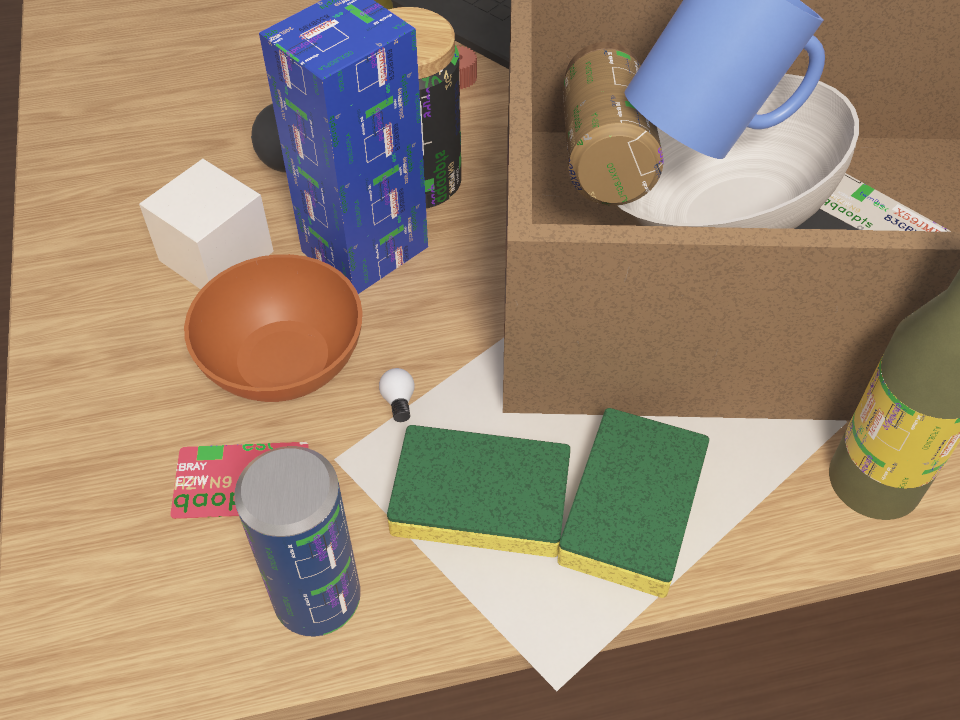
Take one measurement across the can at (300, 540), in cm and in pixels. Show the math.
Actual span: about 4.9 cm
Edge pixels: (254, 554), (347, 528)
Apparent span = sqrt((347 - 254)^2 + (554 - 528)^2) = 97 px
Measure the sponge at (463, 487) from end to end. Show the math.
Actual span: about 10.6 cm
Edge pixels: (395, 478), (564, 501)
Apparent span = sqrt((564 - 395)^2 + (501 - 478)^2) = 171 px
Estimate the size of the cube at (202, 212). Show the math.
Actual span: about 7.7 cm
Edge pixels: (182, 173), (229, 266)
Apparent span = sqrt((229 - 182)^2 + (266 - 173)^2) = 104 px
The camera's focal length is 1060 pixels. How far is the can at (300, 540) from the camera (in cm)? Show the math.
Depth = focal length * actual span / apparent span = 1060 * 4.9 / 97 = 53.5 cm
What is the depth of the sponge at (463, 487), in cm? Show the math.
Depth = focal length * actual span / apparent span = 1060 * 10.6 / 171 = 65.7 cm
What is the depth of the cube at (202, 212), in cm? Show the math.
Depth = focal length * actual span / apparent span = 1060 * 7.7 / 104 = 78.5 cm
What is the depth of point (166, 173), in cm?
87.5
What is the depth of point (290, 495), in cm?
53.8
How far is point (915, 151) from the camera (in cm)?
88.5
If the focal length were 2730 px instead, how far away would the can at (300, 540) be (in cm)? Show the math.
Depth = focal length * actual span / apparent span = 2730 * 4.9 / 97 = 137.9 cm
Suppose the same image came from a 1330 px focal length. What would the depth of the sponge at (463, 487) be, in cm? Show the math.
Depth = focal length * actual span / apparent span = 1330 * 10.6 / 171 = 82.4 cm
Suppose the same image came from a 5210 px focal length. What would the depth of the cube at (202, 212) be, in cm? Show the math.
Depth = focal length * actual span / apparent span = 5210 * 7.7 / 104 = 385.7 cm
